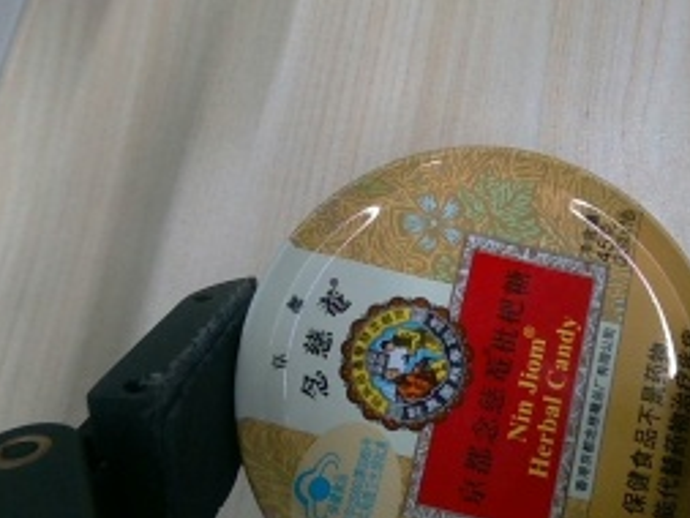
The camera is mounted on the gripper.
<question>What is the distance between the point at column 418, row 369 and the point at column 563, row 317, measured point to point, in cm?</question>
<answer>2</answer>
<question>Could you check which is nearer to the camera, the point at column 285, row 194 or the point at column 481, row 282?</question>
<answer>point at column 481, row 282</answer>
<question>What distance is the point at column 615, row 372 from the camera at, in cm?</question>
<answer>7</answer>
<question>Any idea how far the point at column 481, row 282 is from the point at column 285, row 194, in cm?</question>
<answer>7</answer>
